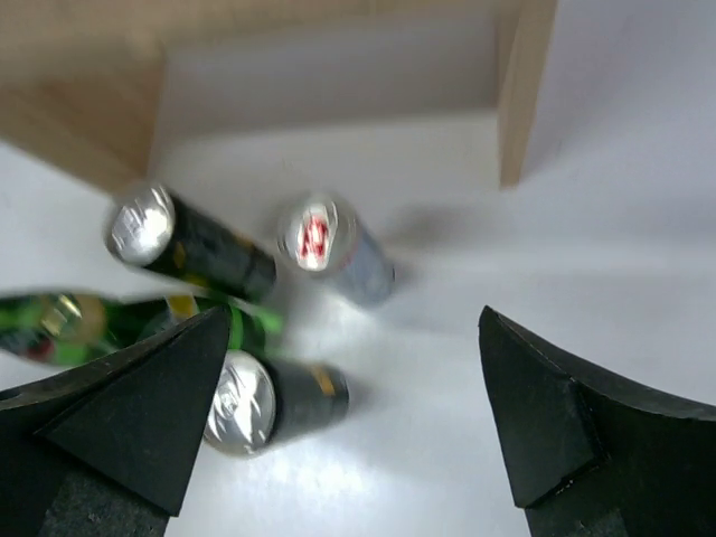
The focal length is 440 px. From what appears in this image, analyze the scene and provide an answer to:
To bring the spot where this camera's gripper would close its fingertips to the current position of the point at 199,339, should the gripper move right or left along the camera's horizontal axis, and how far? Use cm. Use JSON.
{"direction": "left", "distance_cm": 4.3}

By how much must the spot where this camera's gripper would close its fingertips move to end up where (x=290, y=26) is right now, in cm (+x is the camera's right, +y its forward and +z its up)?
(-3.1, 6.0, 13.3)

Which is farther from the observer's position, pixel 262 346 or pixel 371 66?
pixel 371 66

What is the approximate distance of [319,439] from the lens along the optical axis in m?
0.366

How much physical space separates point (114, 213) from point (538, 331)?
320 millimetres

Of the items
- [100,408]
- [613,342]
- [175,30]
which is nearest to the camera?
[100,408]

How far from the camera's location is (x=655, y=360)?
1.051ft

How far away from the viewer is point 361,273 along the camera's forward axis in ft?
0.963

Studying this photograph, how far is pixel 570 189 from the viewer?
0.365 meters

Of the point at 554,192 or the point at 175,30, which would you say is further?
the point at 554,192

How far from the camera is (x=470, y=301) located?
0.363 metres

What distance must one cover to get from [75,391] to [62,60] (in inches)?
9.78

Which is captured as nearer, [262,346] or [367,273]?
[367,273]

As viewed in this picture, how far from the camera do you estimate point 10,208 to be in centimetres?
51.6

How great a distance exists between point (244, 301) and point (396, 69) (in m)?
0.267

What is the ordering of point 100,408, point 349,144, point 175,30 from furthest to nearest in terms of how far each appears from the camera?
1. point 349,144
2. point 175,30
3. point 100,408

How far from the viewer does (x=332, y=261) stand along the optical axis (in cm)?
26.0

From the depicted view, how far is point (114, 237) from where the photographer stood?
28.4 centimetres

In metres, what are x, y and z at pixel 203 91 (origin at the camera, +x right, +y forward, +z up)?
(-0.182, 0.486, 0.194)

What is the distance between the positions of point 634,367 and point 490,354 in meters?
0.251

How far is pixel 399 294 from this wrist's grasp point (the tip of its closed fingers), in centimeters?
23.2

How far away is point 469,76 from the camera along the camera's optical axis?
1.352 feet

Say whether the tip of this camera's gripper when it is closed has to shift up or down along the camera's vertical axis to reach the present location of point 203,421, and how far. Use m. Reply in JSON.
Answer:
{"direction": "down", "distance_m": 0.027}

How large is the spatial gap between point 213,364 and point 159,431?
3.6 centimetres

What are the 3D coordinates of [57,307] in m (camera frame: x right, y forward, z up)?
(-0.169, 0.237, -0.022)

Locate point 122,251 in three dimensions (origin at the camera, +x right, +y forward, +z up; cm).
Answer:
(-15.7, 28.0, 1.0)

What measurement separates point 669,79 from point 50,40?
17.72 inches
